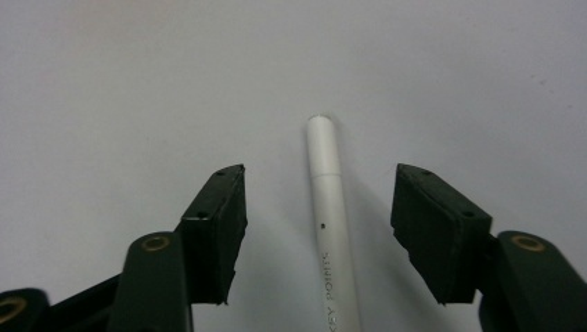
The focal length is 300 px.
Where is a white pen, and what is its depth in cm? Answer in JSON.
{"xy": [331, 208], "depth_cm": 11.7}
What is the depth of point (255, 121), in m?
0.144
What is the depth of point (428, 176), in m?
0.086
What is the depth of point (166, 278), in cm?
5.5
